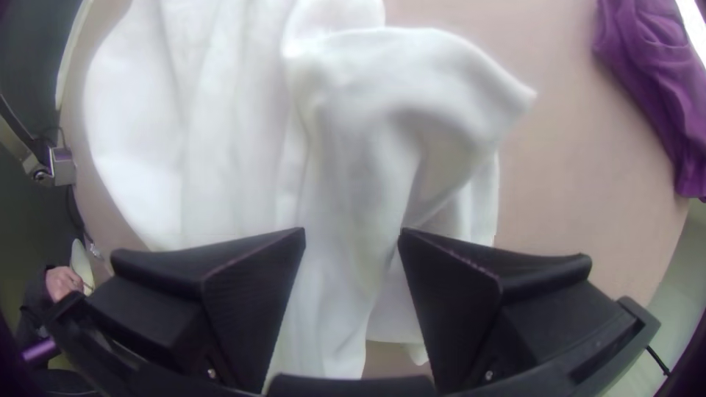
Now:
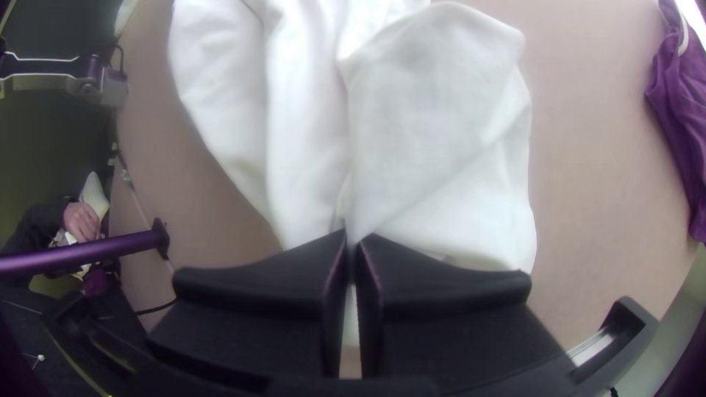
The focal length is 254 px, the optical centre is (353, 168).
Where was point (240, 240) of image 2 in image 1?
hidden
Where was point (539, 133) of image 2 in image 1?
hidden
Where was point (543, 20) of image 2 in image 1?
out of view
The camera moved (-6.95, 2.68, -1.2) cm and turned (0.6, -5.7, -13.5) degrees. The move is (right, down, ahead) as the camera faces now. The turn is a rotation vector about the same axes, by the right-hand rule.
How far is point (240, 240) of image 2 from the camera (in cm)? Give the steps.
In image 1: hidden, so can't triangulate
Depth by eye ≈ 22.9 cm
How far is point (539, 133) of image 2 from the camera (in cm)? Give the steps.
In image 1: hidden, so can't triangulate
Depth by eye ≈ 14.5 cm
